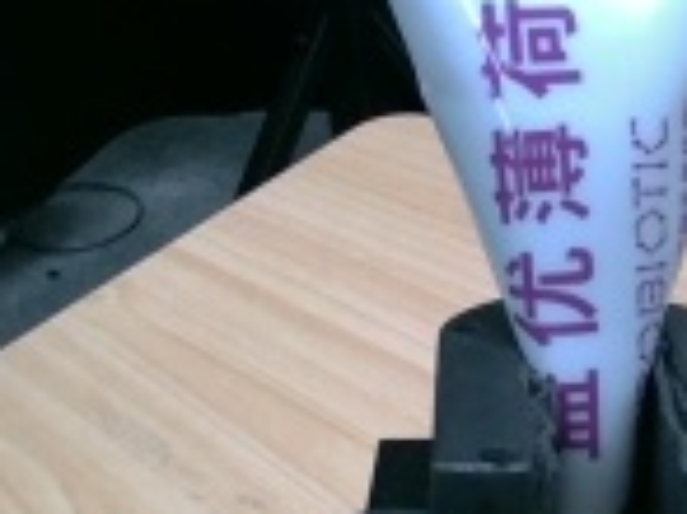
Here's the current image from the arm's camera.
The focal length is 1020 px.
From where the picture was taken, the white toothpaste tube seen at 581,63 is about 0.076 m away.
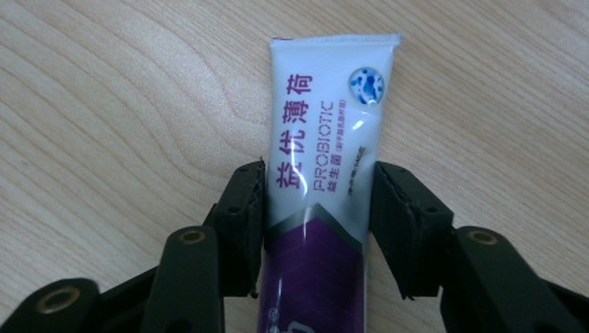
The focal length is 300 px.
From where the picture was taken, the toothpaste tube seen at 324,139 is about 0.094 m away.
